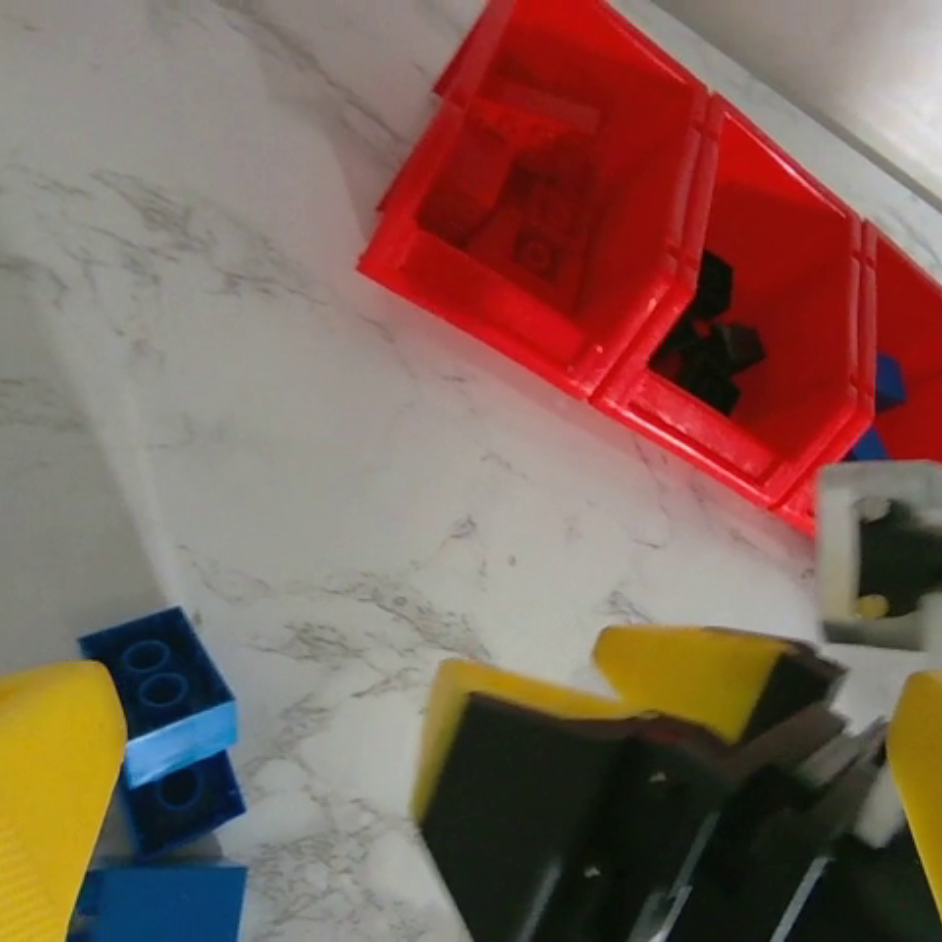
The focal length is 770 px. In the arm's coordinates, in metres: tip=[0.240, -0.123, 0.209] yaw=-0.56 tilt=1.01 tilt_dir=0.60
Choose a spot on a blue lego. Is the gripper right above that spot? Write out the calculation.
Blue lego: pixel (179, 707)
Spot straight below the gripper: (212, 737)
Offset right in the picture ~ -0.011 m
Offset up in the picture ~ 0.008 m
Picture right, in the arm's axes = (cos(yaw), sin(yaw)) = (cos(-0.56), sin(-0.56)) = (0.847, -0.531)
Picture up, in the arm's axes = (-sin(yaw), cos(yaw)) = (0.531, 0.847)
Move = offset right * picture right + offset up * picture up = -0.011 * (0.847, -0.531) + 0.008 * (0.531, 0.847) = (-0.005, 0.013) m
Target = tip + move = (0.240, -0.123) + (-0.005, 0.013) = (0.235, -0.110) m
Length of the move = sqrt((-0.005)**2 + 0.013**2) = 0.014 m
Lined up (within 0.02 m)? 0.014 < 0.02, so yes
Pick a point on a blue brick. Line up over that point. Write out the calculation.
Blue brick: pixel (183, 805)
Spot straight below the gripper: (212, 737)
Offset right in the picture ~ -0.002 m
Offset up in the picture ~ -0.019 m
Picture right, in the arm's axes = (cos(yaw), sin(yaw)) = (cos(-0.56), sin(-0.56)) = (0.847, -0.531)
Picture up, in the arm's axes = (-sin(yaw), cos(yaw)) = (0.531, 0.847)
Move = offset right * picture right + offset up * picture up = -0.002 * (0.847, -0.531) + (-0.019) * (0.531, 0.847) = (-0.012, -0.015) m
Target = tip + move = (0.240, -0.123) + (-0.012, -0.015) = (0.228, -0.138) m
Length of the move = sqrt((-0.012)**2 + (-0.015)**2) = 0.019 m
Already lined up (within 0.02 m)? 0.019 < 0.02, so yes
